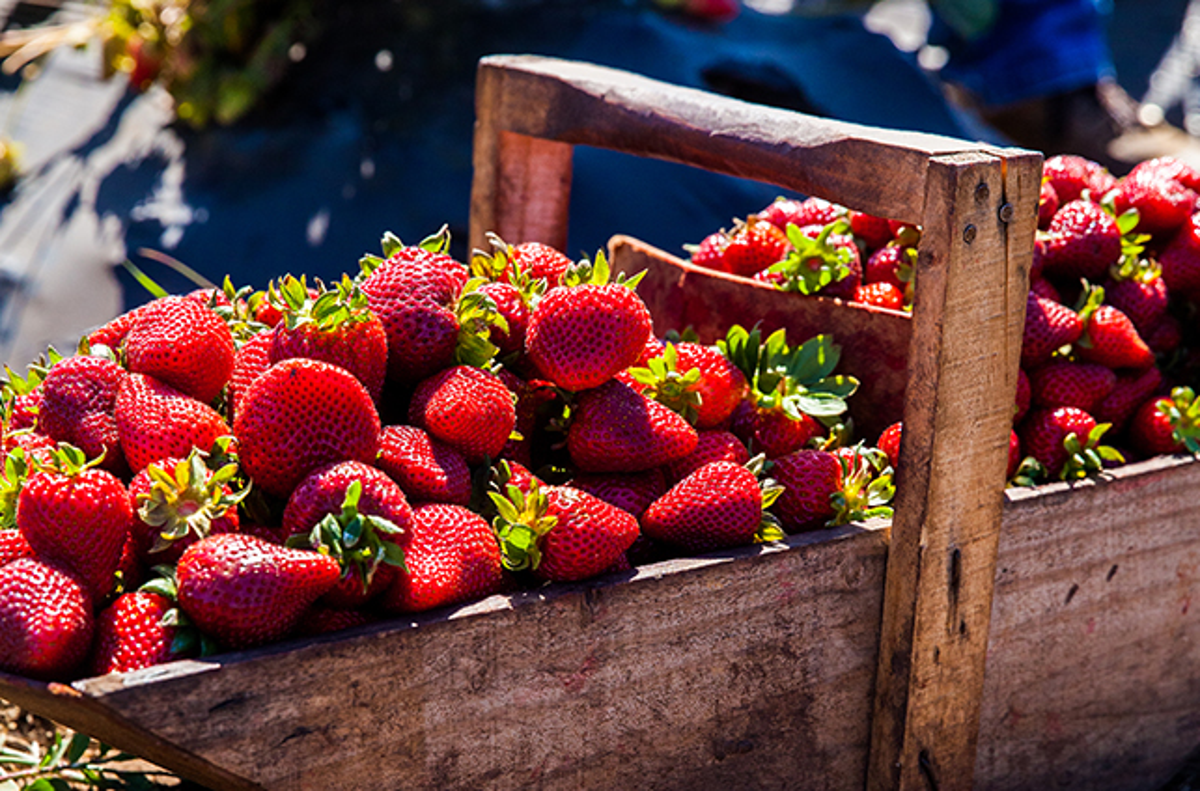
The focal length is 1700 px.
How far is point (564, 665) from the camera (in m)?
0.486
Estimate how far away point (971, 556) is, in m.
0.530
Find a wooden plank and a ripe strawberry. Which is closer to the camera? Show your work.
Wooden plank: at (708, 131), depth ≈ 56.1 cm
Ripe strawberry: at (251, 588), depth ≈ 44.0 cm
Compare the depths: 44.0 < 56.1
Closer to the camera: ripe strawberry
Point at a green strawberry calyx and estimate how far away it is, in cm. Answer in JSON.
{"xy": [792, 374], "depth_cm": 56.3}
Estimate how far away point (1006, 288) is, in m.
0.507
